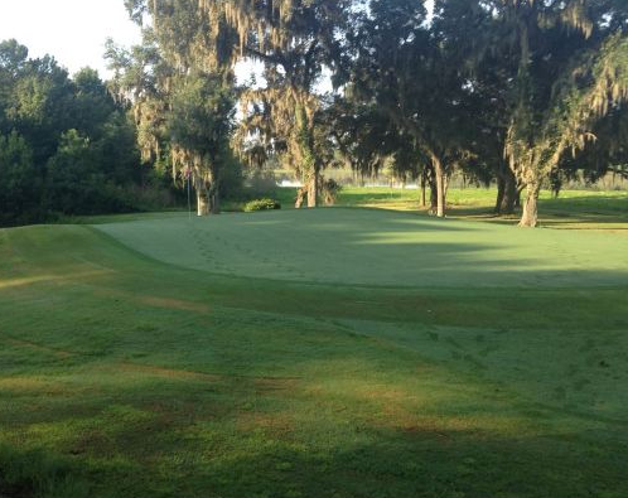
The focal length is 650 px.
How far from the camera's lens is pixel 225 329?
30.2 ft

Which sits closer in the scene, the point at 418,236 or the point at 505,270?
the point at 505,270

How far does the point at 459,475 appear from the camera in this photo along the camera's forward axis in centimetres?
442

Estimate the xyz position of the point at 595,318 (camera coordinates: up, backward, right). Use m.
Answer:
(-1.11, -10.63, 4.52)

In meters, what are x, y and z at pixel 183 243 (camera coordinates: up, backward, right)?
(0.16, -20.49, -4.14)

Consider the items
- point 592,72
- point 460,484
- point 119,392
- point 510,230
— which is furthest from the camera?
point 592,72

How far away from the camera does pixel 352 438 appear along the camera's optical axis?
5042mm

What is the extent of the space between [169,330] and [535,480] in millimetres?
5865

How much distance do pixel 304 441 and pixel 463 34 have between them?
38.9m

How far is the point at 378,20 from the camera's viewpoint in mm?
41793

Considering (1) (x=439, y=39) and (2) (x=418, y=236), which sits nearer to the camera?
(2) (x=418, y=236)

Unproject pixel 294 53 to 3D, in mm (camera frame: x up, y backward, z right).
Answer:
(12488, -41186, -1250)

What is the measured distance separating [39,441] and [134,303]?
6.53 m

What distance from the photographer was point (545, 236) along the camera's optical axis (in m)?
25.6

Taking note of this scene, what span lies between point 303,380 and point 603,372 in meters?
3.56

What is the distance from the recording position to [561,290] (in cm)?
1300

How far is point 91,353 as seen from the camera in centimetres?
812

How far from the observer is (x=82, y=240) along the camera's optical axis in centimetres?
2011

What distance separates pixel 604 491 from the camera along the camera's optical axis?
4327mm

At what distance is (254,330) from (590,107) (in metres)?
31.7

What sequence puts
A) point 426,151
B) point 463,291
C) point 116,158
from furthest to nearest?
1. point 116,158
2. point 426,151
3. point 463,291

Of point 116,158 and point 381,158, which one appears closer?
point 381,158

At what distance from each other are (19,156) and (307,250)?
35.8 metres
